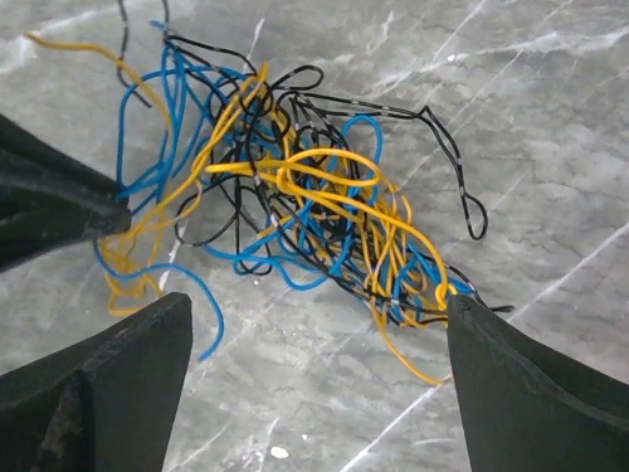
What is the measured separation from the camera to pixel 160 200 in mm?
261

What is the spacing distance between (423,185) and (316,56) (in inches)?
2.90

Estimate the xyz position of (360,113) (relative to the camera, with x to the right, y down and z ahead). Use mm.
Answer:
(20, -53, 236)

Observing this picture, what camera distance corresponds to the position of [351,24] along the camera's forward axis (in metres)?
0.23

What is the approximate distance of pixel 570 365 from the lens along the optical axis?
9.1 cm

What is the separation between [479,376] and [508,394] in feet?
0.06

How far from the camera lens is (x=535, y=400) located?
79mm

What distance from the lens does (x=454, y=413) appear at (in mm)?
237

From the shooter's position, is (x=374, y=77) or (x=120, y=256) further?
(x=120, y=256)

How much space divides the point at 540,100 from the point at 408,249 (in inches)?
3.19

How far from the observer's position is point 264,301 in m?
0.26

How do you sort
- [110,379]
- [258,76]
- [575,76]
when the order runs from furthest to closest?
[258,76] → [575,76] → [110,379]

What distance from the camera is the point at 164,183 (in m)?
0.25

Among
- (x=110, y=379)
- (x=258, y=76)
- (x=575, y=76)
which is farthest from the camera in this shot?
(x=258, y=76)

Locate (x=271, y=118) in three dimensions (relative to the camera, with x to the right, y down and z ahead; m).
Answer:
(-0.018, -0.050, 0.236)

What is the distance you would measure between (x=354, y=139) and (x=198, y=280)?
99 mm

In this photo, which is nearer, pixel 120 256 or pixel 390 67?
pixel 390 67

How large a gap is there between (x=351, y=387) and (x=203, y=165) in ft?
0.39

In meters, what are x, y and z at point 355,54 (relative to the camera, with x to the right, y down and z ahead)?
(0.018, -0.078, 0.235)

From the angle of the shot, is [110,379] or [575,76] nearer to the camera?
[110,379]

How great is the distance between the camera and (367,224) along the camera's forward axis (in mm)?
227

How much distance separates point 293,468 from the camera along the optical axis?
0.26m

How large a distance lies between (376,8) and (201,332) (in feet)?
0.55
